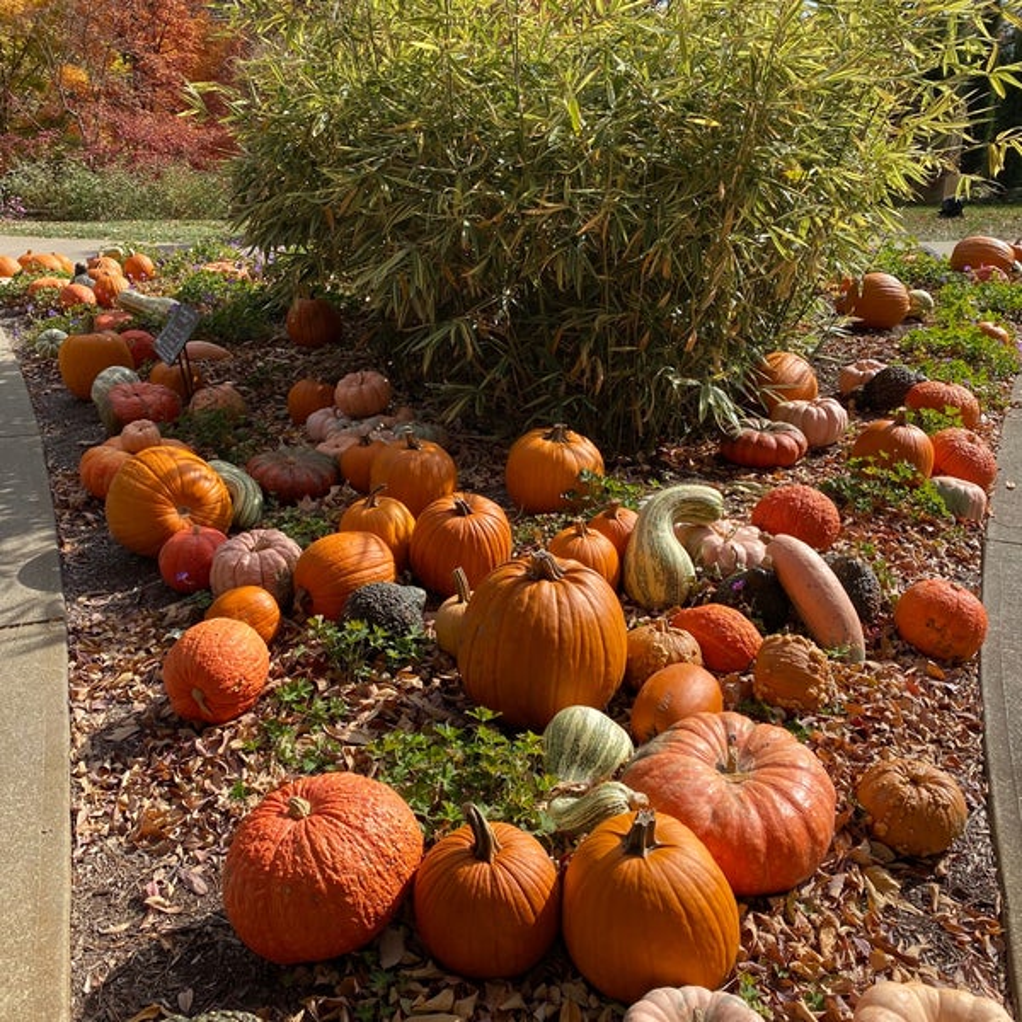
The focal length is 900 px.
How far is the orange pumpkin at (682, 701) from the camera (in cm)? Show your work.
Endpoints: (630, 721), (720, 684)
True size ≈ 28.8 cm
Size in pixels = √((720 − 630)² + (721 − 684)²) = 97 px
Depth = focal length × true size ÷ size in pixels = 900 × 28.8 ÷ 97 = 267.2 cm
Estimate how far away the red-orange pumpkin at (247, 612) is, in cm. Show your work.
Endpoints: (212, 601), (279, 628)
True size ≈ 24.9 cm
Size in pixels = √((279 − 212)² + (628 − 601)²) = 72 px
Depth = focal length × true size ÷ size in pixels = 900 × 24.9 ÷ 72 = 311.2 cm
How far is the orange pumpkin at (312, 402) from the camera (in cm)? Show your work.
Endpoints: (286, 401), (334, 401)
True size ≈ 27.1 cm
Size in pixels = 334 − 286 = 48 px
Depth = focal length × true size ÷ size in pixels = 900 × 27.1 ÷ 48 = 508.1 cm
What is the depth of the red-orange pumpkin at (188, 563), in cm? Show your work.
Endpoints: (200, 525), (175, 591)
True size ≈ 27.4 cm
Size in pixels = √((200 − 175)² + (591 − 525)²) = 71 px
Depth = focal length × true size ÷ size in pixels = 900 × 27.4 ÷ 71 = 347.3 cm
